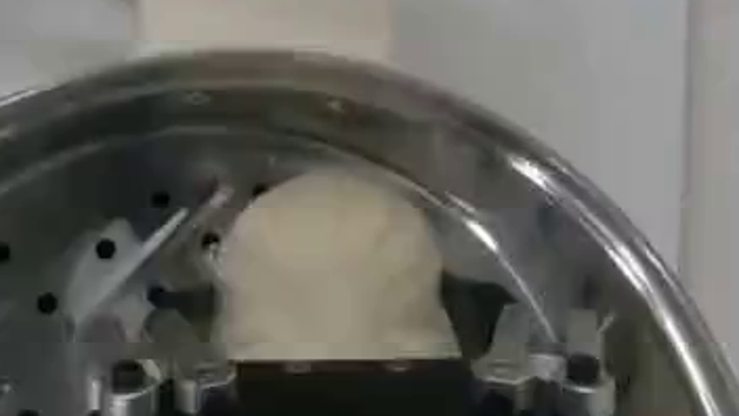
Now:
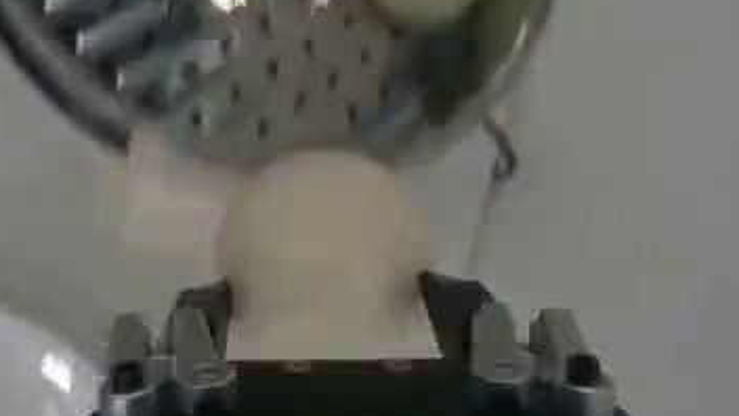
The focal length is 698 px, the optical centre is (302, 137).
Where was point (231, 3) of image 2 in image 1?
out of view
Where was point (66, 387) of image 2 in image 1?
out of view
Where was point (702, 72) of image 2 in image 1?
out of view
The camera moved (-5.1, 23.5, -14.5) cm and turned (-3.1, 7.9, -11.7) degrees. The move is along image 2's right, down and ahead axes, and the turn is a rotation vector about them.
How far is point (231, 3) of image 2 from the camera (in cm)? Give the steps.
In image 1: out of view, so can't triangulate
Depth by eye ~ 35.3 cm
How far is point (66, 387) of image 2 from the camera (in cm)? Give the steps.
In image 1: out of view, so can't triangulate
Depth by eye ~ 42.8 cm
